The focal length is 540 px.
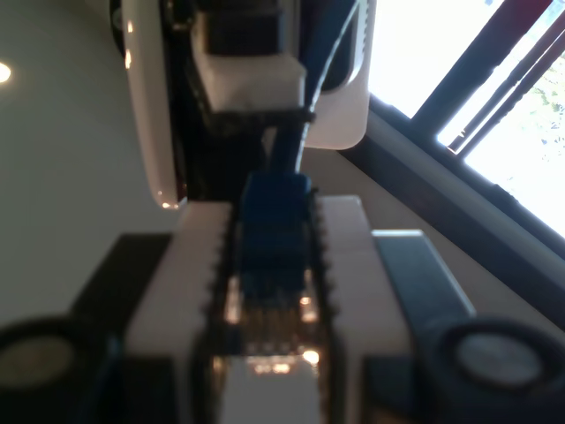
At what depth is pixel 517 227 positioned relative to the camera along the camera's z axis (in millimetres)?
2320

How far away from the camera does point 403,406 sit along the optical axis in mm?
74

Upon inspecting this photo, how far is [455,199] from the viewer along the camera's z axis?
2.272 meters

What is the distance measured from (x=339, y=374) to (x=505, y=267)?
8.106ft

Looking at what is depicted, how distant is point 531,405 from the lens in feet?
0.206

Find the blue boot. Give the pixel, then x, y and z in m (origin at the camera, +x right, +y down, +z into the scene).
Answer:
(274, 222), at (-0.001, 0.001, 0.113)

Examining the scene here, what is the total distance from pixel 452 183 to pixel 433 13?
0.699 metres

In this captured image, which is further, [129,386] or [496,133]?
[496,133]

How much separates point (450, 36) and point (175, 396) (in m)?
2.371

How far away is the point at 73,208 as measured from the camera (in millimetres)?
1891

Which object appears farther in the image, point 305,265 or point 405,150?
point 405,150

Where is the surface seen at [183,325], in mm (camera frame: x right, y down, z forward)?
(-14, 16, 79)

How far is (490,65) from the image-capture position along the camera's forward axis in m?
2.218

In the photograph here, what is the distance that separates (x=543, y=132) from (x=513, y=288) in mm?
717

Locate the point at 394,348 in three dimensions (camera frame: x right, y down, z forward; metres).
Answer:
(0.016, 0.018, 0.074)

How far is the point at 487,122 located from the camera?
7.717 feet

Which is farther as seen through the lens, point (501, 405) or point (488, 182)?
point (488, 182)

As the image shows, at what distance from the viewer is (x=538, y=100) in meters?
2.380
